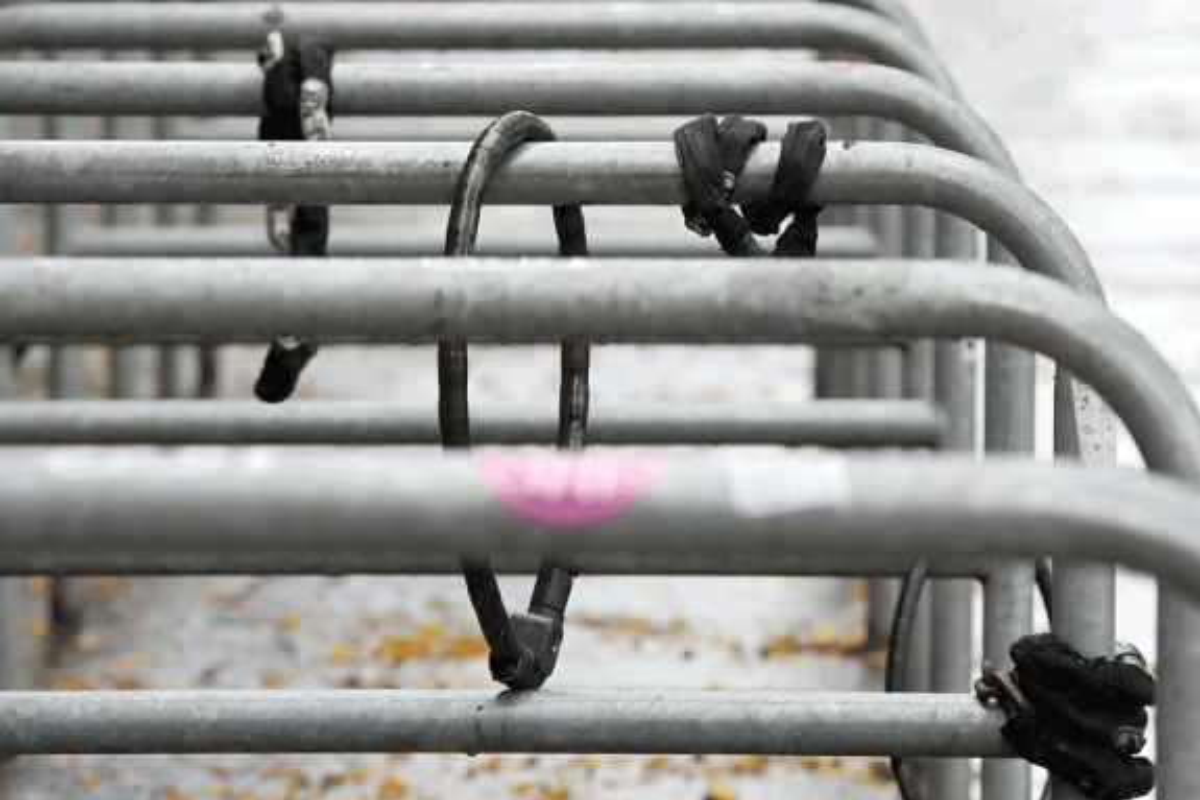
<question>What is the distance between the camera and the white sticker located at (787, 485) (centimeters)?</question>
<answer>I'd estimate 77.1 cm.</answer>
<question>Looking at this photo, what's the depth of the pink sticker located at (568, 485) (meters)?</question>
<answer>It's 0.775 m away.</answer>
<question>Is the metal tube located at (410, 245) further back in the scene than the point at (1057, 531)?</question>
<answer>yes</answer>
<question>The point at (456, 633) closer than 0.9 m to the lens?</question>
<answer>no</answer>
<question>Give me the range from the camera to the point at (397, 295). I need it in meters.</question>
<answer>Maybe 0.842 m.</answer>
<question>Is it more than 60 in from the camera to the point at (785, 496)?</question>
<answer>no</answer>
